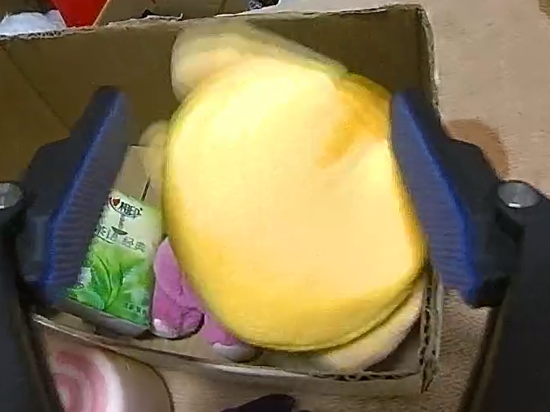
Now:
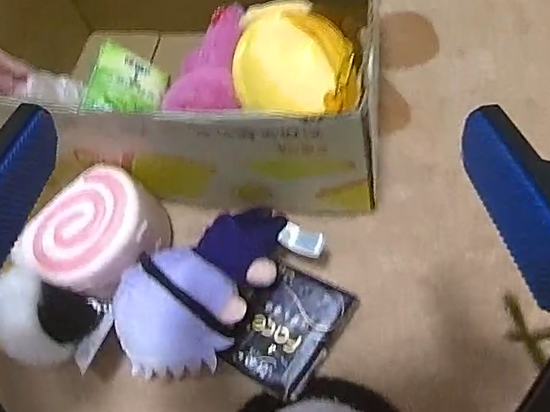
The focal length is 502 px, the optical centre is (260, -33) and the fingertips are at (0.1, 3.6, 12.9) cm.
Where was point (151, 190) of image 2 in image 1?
[143, 365]
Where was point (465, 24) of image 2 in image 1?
[543, 135]
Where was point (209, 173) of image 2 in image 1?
[213, 363]
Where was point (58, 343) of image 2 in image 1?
out of view
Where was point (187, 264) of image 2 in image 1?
out of view
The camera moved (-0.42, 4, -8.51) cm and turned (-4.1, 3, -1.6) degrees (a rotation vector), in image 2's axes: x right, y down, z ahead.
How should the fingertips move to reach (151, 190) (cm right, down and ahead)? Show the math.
In image 1: (143, 365)
Lens distortion: too large to triangulate
Depth ≈ 27.3 cm
Right of the camera ≈ -6.5 cm
Down from the camera ≈ 13.3 cm
Offset = (right, down, depth) - fingertips = (-6.5, 13.3, 27.3) - (0.1, 3.6, 12.9) = (-6.6, 9.7, 14.4) cm
Between the fingers? no
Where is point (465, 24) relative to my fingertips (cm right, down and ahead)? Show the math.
In image 1: (543, 135)
Lens distortion: too large to triangulate
Depth ≈ 34.0 cm
Right of the camera ≈ 14.8 cm
Down from the camera ≈ 4.1 cm
Offset = (right, down, depth) - fingertips = (14.8, 4.1, 34.0) - (0.1, 3.6, 12.9) = (14.7, 0.5, 21.1) cm
Between the fingers? no
